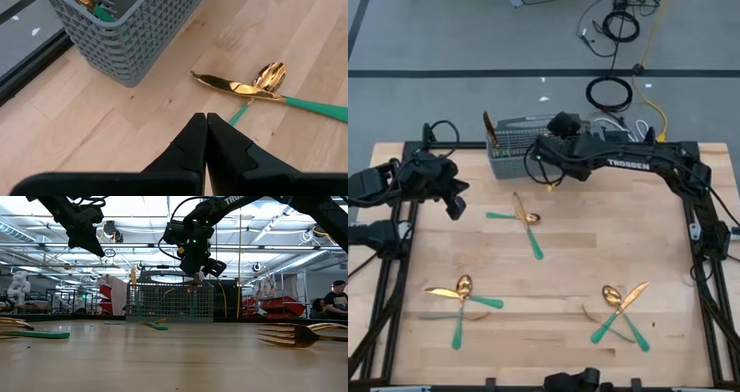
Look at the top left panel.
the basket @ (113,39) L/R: left
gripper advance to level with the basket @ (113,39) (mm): 135
